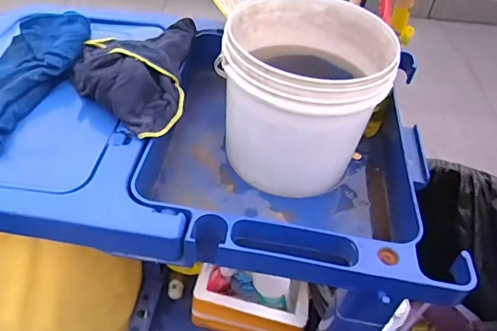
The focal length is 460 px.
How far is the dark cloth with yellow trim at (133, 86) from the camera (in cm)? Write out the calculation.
Edges: (71, 79), (180, 79)
Physical size ≈ 15.1 cm
Size in the image = 180 − 71 = 109 px
Depth = focal length × physical size ÷ size in the image = 460 × 15.1 ÷ 109 = 63.7 cm
